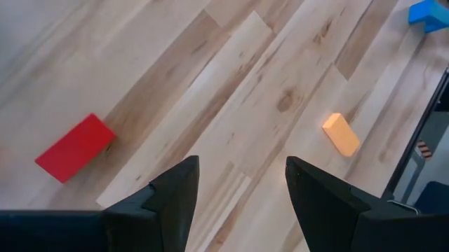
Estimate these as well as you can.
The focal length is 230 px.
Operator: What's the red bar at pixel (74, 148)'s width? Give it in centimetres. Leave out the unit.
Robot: 3.1
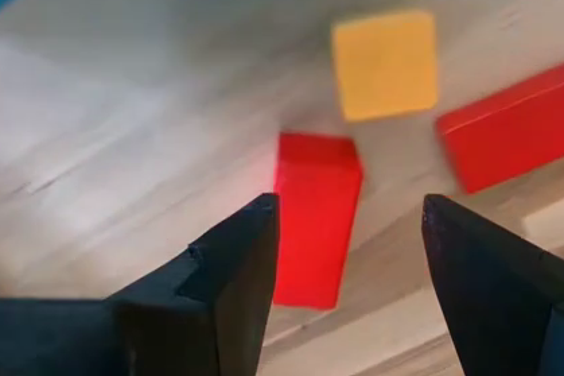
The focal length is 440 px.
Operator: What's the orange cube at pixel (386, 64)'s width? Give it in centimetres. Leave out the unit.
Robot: 3.1
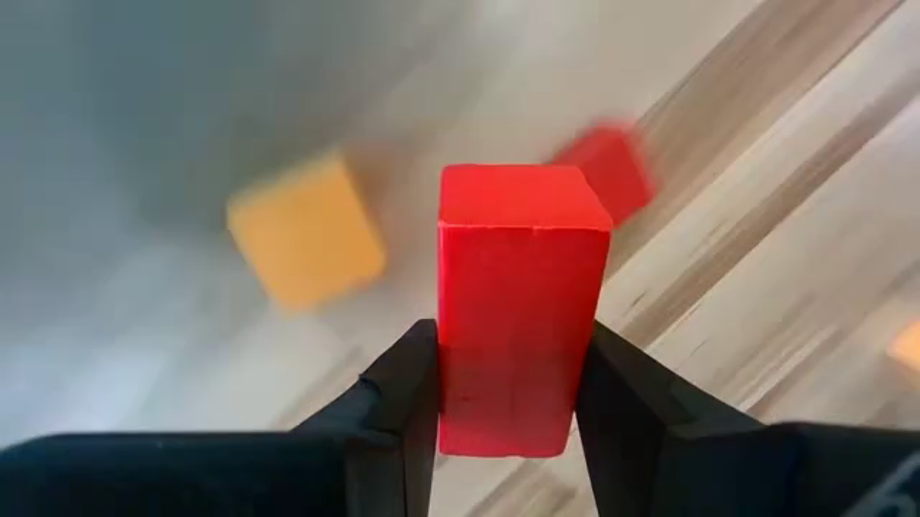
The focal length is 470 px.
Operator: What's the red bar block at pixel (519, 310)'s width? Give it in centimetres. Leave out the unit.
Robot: 2.8
